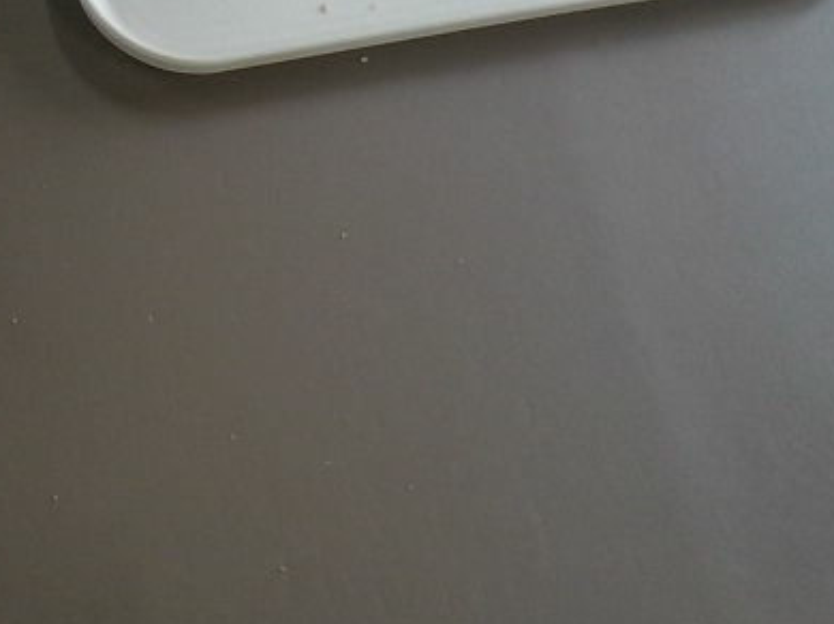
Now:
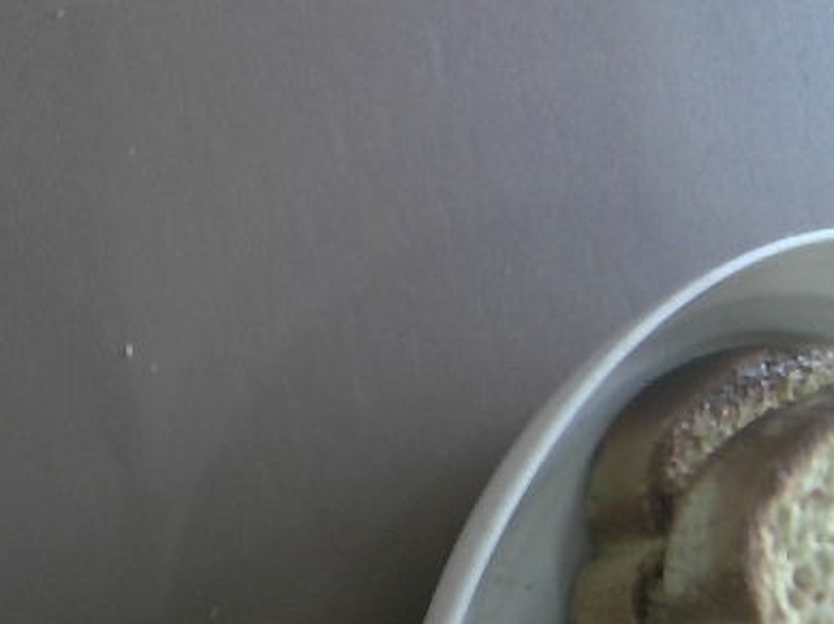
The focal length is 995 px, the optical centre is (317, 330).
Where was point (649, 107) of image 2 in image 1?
[698, 524]
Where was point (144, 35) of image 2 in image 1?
[338, 564]
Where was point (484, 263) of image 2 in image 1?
out of view
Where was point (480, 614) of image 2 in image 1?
out of view
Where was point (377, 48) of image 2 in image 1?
[495, 531]
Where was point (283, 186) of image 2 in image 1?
out of view
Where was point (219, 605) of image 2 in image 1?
out of view
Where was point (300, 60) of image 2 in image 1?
[444, 555]
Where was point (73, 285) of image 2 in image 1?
out of view
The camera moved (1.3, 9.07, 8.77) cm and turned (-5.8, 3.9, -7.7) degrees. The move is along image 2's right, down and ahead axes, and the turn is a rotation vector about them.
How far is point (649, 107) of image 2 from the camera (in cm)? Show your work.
In image 1: (698, 524)
Lens distortion: small
Corrected for the turn = (698, 524) rotated by (5.8, -3.9, 7.7) degrees = (595, 461)
Disparity in y = 461 - 107 = 354 px
Pixels from centre = 461 - 330 = 131 px
Depth = (focal length * move down - pixels from centre * move ahead) / disparity = (995 * 9.07 - 131 * 8.77) / 354 = (9024.65 - 1148.87) / 354 = 7875.78 / 354 = 22.2 cm
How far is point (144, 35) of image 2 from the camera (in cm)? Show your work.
In image 1: (338, 564)
Lens distortion: small
Corrected for the turn = (338, 564) rotated by (5.8, -3.9, 7.7) degrees = (246, 457)
Disparity in y = 457 - 35 = 422 px
Pixels from centre = 457 - 330 = 127 px
Depth = (focal length * move down - pixels from centre * move ahead) / disparity = (995 * 9.07 - 127 * 8.77) / 422 = (9024.65 - 1113.79) / 422 = 7910.86 / 422 = 18.7 cm
